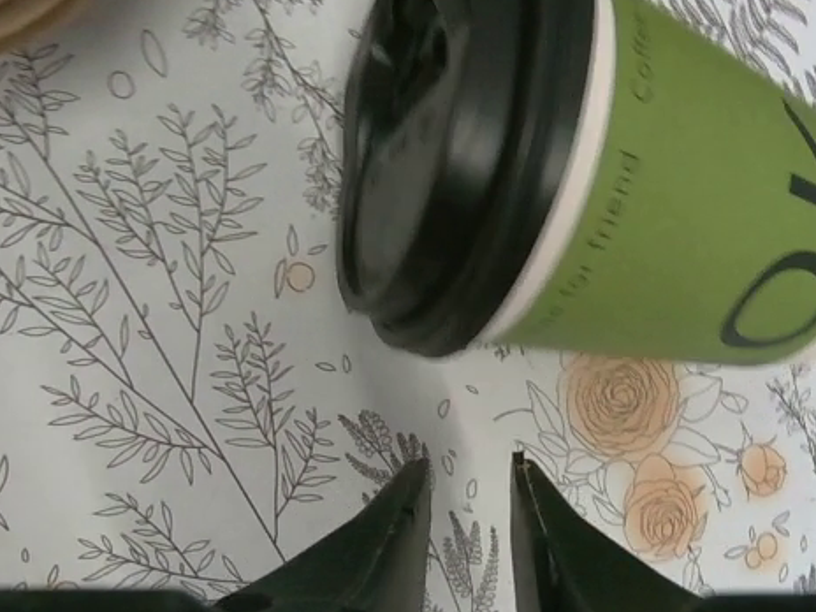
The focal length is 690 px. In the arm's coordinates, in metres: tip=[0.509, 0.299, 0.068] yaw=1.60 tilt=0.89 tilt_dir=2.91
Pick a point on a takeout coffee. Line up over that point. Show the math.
Takeout coffee: at (574, 176)
Where the gripper would land: (420, 449)
Gap right in the picture: about 0.001 m
Gap up in the picture: about 0.051 m
Picture right, in the arm's axes = (cos(yaw), sin(yaw)) = (cos(1.60), sin(1.60)) = (-0.029, 1.000)
Picture up, in the arm's axes = (-sin(yaw), cos(yaw)) = (-1.000, -0.029)
Move = gap right * picture right + gap up * picture up = 0.001 * (-0.029, 1.000) + 0.051 * (-1.000, -0.029) = (-0.051, 0.000) m
Target = tip + move = (0.509, 0.299) + (-0.051, 0.000) = (0.458, 0.299) m
Length of the move = sqrt((-0.051)^2 + 0.000^2) = 0.051 m
Lined up already (within 0.02 m)? 0.051 >= 0.02, so no
